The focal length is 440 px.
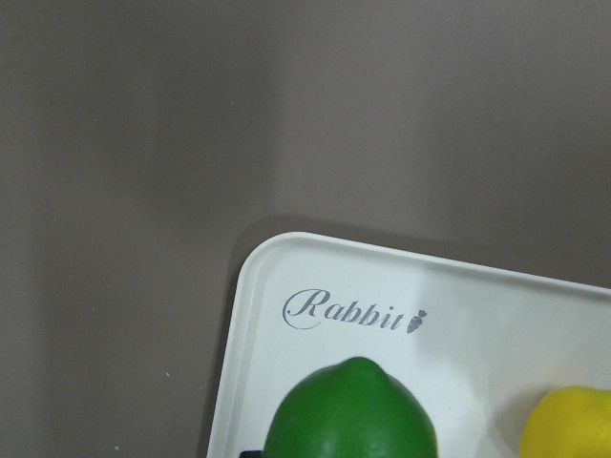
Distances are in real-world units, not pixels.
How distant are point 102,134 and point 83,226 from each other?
5.6 cm

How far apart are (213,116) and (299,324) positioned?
0.446 ft

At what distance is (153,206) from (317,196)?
3.82 inches

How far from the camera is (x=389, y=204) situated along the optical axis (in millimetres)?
268

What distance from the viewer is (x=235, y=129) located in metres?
0.255

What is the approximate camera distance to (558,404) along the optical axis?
0.919 ft

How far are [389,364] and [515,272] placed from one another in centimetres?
9.7

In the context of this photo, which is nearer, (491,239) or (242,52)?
(242,52)

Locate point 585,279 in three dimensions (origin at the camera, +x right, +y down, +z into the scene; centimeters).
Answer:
(17.8, 3.0, 28.2)

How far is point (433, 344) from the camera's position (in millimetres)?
286

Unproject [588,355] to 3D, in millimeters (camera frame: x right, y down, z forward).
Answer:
(186, 81, 291)

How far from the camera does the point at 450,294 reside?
27.9cm

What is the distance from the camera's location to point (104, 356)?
0.279 metres

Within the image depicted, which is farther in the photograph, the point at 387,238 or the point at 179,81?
the point at 387,238

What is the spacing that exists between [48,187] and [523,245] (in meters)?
0.287

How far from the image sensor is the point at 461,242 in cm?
27.4

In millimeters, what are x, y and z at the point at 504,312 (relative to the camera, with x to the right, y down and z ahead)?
(127, 52, 283)

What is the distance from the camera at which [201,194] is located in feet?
0.857

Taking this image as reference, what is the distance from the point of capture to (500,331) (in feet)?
0.937

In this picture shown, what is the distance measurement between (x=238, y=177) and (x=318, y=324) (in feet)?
0.341

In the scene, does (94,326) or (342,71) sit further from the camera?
(94,326)
